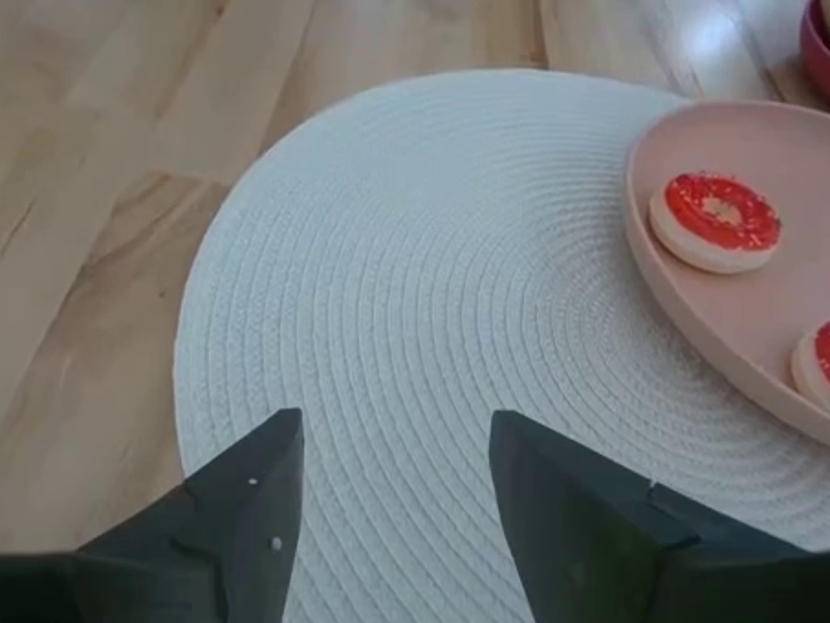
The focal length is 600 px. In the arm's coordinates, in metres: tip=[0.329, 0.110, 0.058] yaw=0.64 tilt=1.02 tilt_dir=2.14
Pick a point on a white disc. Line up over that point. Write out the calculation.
White disc: at (416, 299)
Where the gripper would land: (361, 553)
Error right in the image ≈ 0.022 m
Error up in the image ≈ 0.091 m
Image right, in the arm's axes = (cos(yaw), sin(yaw)) = (cos(0.64), sin(0.64)) = (0.802, 0.597)
Image up, in the arm's axes = (-sin(yaw), cos(yaw)) = (-0.597, 0.802)
Move = error right * image right + error up * image up = 0.022 * (0.802, 0.597) + 0.091 * (-0.597, 0.802) = (-0.037, 0.086) m
New position = tip + move = (0.329, 0.110) + (-0.037, 0.086) = (0.292, 0.196) m
Distance to move = sqrt((-0.037)^2 + 0.086^2) = 0.094 m
Lined up before the move (within 0.02 m)? 0.094 >= 0.02, so no
